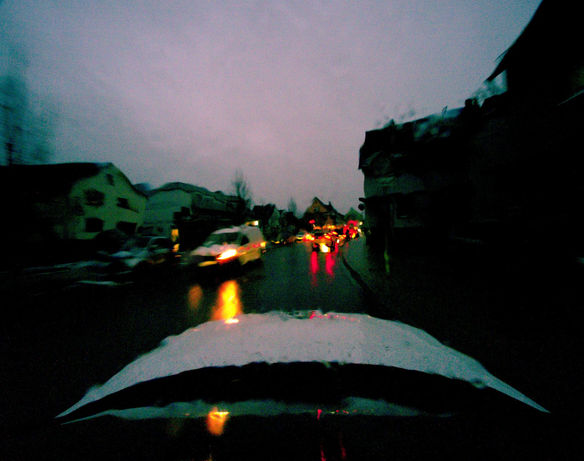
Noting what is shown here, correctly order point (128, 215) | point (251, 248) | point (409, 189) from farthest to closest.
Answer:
1. point (128, 215)
2. point (409, 189)
3. point (251, 248)

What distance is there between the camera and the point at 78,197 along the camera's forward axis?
2142 centimetres

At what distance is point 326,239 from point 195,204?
2925 centimetres

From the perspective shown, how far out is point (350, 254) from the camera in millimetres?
13002

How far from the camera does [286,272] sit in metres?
7.92

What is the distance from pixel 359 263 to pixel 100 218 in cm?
2768

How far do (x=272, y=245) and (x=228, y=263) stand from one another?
1869 cm

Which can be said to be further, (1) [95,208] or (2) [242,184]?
(1) [95,208]

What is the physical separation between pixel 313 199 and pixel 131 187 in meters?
55.5

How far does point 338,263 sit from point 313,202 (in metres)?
67.2

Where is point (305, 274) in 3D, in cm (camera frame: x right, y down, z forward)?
(34, 156, 755)

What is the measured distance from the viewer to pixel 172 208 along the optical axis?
121 ft

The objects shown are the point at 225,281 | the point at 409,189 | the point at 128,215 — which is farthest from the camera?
the point at 128,215

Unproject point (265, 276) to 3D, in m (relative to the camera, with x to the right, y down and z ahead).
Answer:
(-1.00, 1.56, 7.27)

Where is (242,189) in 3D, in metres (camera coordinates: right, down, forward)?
(-4.75, -3.49, 19.42)

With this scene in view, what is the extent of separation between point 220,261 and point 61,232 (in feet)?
74.4

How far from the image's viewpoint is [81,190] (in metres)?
21.6

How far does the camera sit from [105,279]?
304 inches

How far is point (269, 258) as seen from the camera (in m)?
12.4

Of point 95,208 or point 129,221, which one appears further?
point 129,221

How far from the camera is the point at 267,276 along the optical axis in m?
7.29

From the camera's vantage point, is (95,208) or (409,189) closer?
(409,189)

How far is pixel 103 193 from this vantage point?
2382cm
